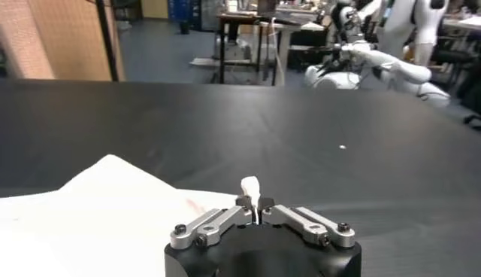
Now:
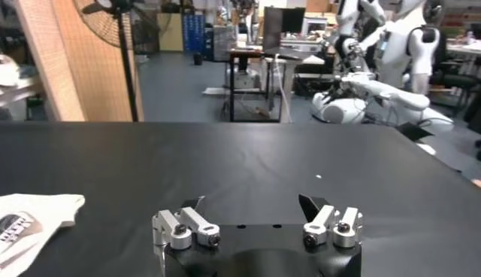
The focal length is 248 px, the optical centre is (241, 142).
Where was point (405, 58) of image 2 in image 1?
[409, 26]
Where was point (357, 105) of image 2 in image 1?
[351, 79]
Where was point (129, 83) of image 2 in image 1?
[108, 46]
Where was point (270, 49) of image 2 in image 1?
[266, 12]
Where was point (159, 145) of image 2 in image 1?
[141, 107]
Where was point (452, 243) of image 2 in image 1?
out of view
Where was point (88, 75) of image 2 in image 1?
[60, 37]
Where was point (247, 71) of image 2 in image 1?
[237, 41]
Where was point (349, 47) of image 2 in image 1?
[347, 15]
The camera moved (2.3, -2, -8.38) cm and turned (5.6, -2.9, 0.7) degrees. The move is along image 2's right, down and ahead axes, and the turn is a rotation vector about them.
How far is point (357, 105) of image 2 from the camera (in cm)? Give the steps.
Same point in image 1: (351, 79)
Lens distortion: small
Without the rotation = (351, 79) rotated by (-5.6, 2.9, -0.7) degrees = (363, 102)
Parallax in x = 363 - 357 = 6 px, too small to triangulate
Estimated depth ≈ 256.3 cm
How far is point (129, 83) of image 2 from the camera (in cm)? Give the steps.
Same point in image 1: (108, 46)
Lens distortion: small
Without the rotation = (108, 46) rotated by (-5.6, 2.9, -0.7) degrees = (127, 76)
Parallax in y = 76 - 83 = -7 px, too small to triangulate
Estimated depth ≈ 137.1 cm
